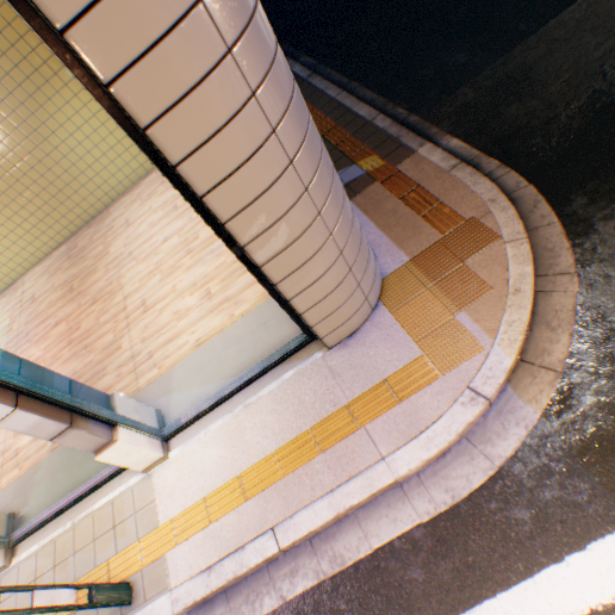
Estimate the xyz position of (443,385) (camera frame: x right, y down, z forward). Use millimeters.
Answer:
(1376, 806, 3872)

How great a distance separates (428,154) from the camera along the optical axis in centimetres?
578

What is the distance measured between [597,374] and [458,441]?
138 cm

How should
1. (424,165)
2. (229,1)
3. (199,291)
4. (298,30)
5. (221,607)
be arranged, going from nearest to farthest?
1. (229,1)
2. (221,607)
3. (424,165)
4. (199,291)
5. (298,30)

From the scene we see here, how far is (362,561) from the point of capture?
11.4 ft

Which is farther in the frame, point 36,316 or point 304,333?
point 36,316

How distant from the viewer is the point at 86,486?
5.05m

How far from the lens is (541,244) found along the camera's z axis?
14.7 feet

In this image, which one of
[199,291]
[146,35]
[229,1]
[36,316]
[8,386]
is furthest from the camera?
[36,316]

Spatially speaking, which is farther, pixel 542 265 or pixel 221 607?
pixel 542 265

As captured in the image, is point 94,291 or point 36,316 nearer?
point 94,291

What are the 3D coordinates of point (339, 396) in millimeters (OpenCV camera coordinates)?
(352, 1024, 4288)

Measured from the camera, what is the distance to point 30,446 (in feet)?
20.3

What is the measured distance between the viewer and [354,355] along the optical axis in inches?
177

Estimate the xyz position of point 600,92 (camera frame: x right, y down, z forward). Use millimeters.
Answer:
(3781, -2759, 5325)

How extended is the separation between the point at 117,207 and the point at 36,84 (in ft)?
9.10

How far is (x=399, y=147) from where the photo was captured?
6136 millimetres

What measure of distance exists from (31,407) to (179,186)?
2597 millimetres

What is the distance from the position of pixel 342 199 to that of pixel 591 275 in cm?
270

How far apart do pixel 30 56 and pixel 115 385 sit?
6.63m

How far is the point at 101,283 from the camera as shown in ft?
26.3

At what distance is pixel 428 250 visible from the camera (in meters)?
4.85

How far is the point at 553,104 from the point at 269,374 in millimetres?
5320
